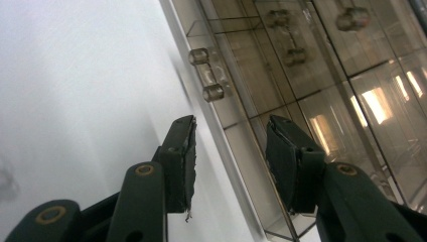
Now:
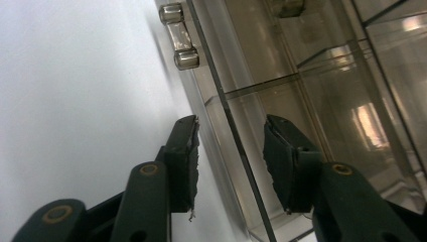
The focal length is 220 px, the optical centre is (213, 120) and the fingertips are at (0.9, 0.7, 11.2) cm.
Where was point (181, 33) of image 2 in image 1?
[207, 72]
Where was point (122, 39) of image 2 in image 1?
[151, 75]
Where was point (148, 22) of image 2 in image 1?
[172, 60]
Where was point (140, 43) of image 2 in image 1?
[166, 78]
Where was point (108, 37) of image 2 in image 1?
[140, 73]
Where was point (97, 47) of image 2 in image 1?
[131, 82]
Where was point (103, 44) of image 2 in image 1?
[136, 79]
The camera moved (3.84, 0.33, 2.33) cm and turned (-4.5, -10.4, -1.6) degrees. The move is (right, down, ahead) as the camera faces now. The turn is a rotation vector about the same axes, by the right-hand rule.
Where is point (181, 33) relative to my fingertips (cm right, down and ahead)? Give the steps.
Match in image 1: (207, 72)
Lens distortion: small
With the camera's turn undone = (207, 72) rotated by (4.5, 10.4, 1.6) degrees = (249, 53)
Shift in x = 249 - 181 = 68 px
Pixels from centre = 249 - 213 = 36 px
Depth = (focal length × move right - pixels from centre × move ahead) / shift = (220 × 3.84 - 36 × 2.33) / 68 = (844.8 - 83.88) / 68 = 760.92 / 68 = 11.2 cm
Right of the camera = (x - centre x) × depth / focal length = (181 - 213) × 11.2 / 220 = -1.6 cm
Down from the camera = (y - centre y) × depth / focal length = (33 - 120) × 11.2 / 220 = -4.4 cm
Offset = (right, down, depth) - fingertips = (-1.6, -4.4, 11.2) - (0.9, 0.7, 11.2) = (-2.5, -5.1, 0.0) cm
Would the fingertips close on that exact spot? no
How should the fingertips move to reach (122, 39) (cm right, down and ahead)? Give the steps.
Match in image 1: (151, 75)
Lens distortion: small
With the camera's turn undone = (151, 75) rotated by (4.5, 10.4, 1.6) degrees = (193, 57)
Shift in x = 193 - 122 = 71 px
Pixels from centre = 193 - 213 = -20 px
Depth = (focal length × move right - pixels from centre × move ahead) / shift = (220 × 3.84 - (-20) × 2.33) / 71 = (844.8 - (-46.6)) / 71 = 891.4 / 71 = 12.6 cm
Right of the camera = (x - centre x) × depth / focal length = (122 - 213) × 12.6 / 220 = -5.2 cm
Down from the camera = (y - centre y) × depth / focal length = (39 - 120) × 12.6 / 220 = -4.6 cm
Offset = (right, down, depth) - fingertips = (-5.2, -4.6, 12.6) - (0.9, 0.7, 11.2) = (-6.1, -5.3, 1.4) cm
Would the fingertips close on that exact spot? no
